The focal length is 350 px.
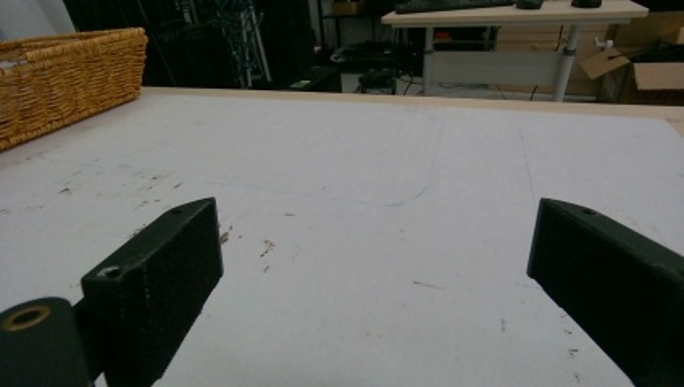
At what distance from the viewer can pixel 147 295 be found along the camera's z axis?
0.063 meters

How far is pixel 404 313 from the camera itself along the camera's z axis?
172 mm

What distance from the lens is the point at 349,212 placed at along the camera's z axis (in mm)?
246

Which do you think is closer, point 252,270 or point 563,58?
point 252,270

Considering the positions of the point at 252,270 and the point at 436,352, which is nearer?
the point at 436,352

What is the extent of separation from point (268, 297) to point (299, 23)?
247.8 cm

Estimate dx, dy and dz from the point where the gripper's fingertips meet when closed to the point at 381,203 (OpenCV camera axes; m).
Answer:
(0.019, 0.002, 0.138)

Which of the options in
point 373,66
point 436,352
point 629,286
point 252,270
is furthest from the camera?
point 373,66

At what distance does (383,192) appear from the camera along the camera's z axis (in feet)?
0.858

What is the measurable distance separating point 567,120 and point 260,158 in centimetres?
30.1

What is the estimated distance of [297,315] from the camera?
17.6 centimetres

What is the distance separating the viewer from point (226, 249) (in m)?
0.222

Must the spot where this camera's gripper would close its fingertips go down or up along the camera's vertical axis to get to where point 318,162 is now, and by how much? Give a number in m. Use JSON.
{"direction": "up", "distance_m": 0.033}

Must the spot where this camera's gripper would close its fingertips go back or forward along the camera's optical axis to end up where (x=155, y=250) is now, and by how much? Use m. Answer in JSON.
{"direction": "back", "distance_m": 0.046}

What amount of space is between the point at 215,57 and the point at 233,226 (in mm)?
1998

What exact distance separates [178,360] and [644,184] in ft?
1.021

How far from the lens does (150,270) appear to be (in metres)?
0.064

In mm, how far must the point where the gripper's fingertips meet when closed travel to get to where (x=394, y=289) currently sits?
88

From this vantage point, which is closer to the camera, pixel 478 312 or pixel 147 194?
pixel 478 312

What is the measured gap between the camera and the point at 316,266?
204 millimetres

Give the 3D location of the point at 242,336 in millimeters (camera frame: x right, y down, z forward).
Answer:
(-48, 69, 169)

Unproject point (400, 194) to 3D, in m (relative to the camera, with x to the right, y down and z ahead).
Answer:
(0.043, 0.001, 0.258)

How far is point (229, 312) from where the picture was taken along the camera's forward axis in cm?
18.1

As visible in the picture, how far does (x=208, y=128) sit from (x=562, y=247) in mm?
385

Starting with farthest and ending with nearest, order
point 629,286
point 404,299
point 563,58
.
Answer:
point 563,58, point 404,299, point 629,286

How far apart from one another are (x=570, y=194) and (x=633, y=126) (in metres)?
0.150

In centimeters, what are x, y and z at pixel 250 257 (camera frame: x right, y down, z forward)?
(-5.6, 4.0, 21.5)
